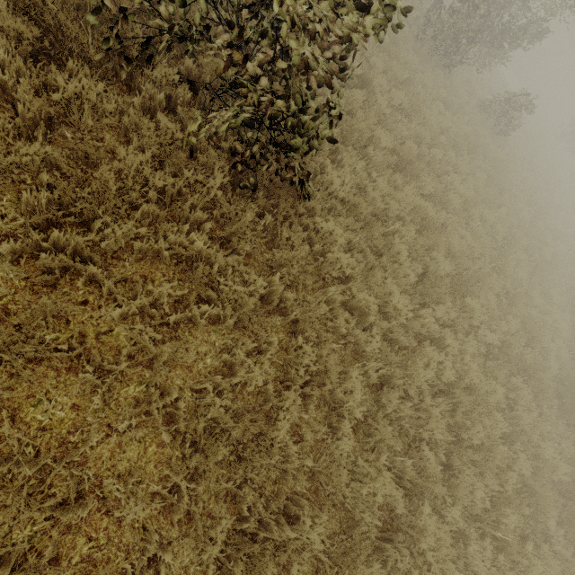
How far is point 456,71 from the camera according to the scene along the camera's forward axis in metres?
17.1

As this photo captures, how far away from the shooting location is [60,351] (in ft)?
8.85

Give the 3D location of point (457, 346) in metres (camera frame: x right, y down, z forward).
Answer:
(3.65, 1.26, 6.17)

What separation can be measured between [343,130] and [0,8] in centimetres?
582

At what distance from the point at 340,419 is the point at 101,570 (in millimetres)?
2866

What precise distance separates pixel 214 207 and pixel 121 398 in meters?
2.74

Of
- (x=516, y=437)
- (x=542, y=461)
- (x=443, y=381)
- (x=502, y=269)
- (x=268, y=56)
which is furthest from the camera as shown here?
(x=502, y=269)

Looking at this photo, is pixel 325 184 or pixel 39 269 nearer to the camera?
pixel 39 269

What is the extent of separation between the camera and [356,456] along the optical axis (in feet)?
13.7

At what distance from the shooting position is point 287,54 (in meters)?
3.48

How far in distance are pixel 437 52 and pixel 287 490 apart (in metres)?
20.7

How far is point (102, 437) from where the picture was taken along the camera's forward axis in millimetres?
2658

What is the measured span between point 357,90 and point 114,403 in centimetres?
881

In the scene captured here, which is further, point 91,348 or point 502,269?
point 502,269

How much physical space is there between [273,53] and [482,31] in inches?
690

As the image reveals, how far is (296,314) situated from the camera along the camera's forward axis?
4.14m

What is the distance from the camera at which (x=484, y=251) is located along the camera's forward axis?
8.48 meters

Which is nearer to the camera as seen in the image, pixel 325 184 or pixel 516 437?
pixel 325 184

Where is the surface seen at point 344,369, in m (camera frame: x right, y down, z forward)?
(0.85, 1.22, 4.28)

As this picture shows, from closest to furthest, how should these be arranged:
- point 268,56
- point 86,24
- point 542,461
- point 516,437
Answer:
point 268,56
point 86,24
point 516,437
point 542,461

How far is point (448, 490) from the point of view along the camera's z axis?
4590 mm

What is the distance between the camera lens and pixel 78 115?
3357 millimetres

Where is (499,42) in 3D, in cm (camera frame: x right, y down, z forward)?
(1052, -1217, 1430)
